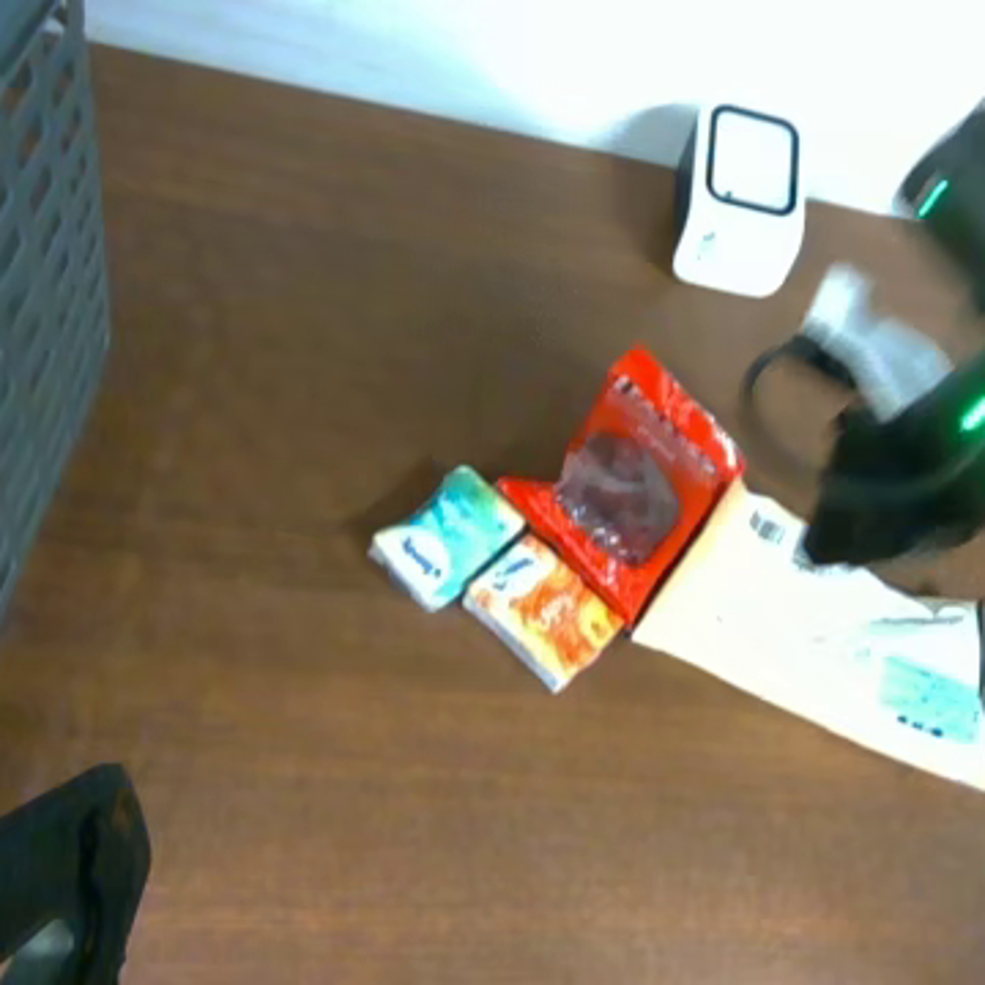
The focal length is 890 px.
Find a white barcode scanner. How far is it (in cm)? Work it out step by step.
Position in the image: (740, 190)
Edge pixels: (737, 290), (743, 110)
Size in the image = sqrt((743 - 737)^2 + (290 - 110)^2) = 180 px
Actual size ≈ 13.3 cm
Depth = focal length * actual size / size in the image = 890 * 13.3 / 180 = 65.8 cm
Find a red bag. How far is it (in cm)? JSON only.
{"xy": [649, 469], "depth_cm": 54.2}
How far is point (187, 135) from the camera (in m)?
0.628
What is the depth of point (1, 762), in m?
0.404
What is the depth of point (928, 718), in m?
0.540
